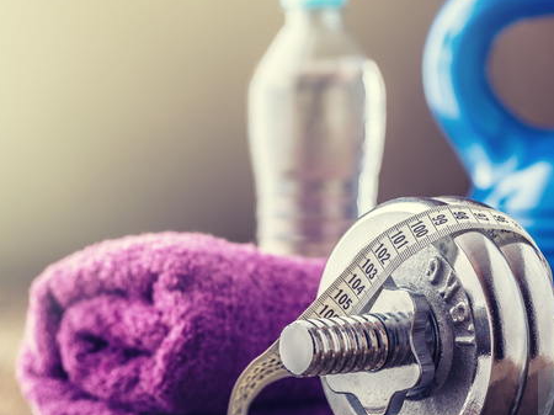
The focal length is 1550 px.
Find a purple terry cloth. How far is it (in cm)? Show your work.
Location: (164, 346)
Edge pixels: (21, 351), (317, 381)
Size in the image = √((317 − 21)² + (381 − 351)²) = 298 px
Physical size ≈ 12.5 cm
Depth = focal length × physical size ÷ size in the image = 1550 × 12.5 ÷ 298 = 65.0 cm
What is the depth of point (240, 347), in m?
0.65
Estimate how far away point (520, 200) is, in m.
0.80
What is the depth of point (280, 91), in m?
0.97
